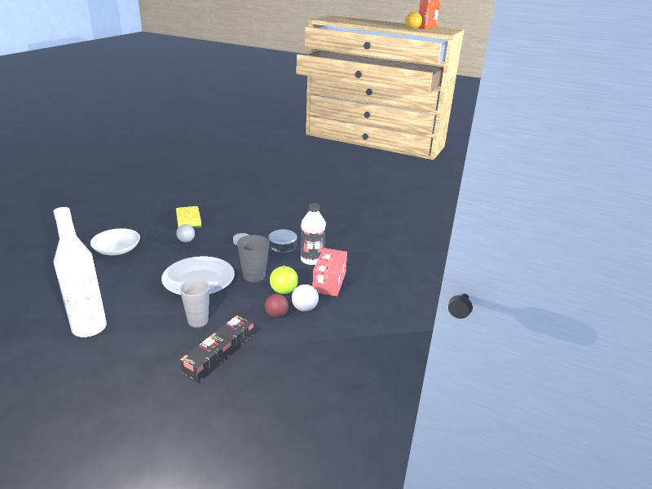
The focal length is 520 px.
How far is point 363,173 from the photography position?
207.9 centimetres

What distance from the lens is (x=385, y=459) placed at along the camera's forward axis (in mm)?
937

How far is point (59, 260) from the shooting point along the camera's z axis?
1.086m

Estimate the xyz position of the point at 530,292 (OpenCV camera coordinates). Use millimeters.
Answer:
(225, 52, 573)

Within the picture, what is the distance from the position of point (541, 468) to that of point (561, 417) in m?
0.094

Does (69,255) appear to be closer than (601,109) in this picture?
No

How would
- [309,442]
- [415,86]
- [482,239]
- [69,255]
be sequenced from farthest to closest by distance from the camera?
1. [415,86]
2. [69,255]
3. [309,442]
4. [482,239]

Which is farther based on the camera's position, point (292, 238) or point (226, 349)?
point (292, 238)

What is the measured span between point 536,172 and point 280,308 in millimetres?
821

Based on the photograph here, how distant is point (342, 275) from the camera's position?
4.580 feet

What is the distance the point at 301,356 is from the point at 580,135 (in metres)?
0.812

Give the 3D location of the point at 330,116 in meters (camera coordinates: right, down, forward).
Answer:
(0.020, -0.579, 2.356)

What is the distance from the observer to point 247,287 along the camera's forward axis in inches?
54.09

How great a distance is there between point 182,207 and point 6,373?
29.92 inches

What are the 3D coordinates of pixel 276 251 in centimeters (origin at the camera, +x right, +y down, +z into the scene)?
(-14.5, 2.0, 153.1)

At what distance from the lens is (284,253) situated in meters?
1.530

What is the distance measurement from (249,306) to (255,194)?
2.161ft

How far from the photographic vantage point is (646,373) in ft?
1.814

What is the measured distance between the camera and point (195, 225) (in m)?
1.629

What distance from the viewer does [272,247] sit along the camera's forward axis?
5.023ft

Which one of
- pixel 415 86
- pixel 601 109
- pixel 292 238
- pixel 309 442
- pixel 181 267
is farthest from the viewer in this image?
pixel 415 86

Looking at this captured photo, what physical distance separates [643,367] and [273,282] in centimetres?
90.4
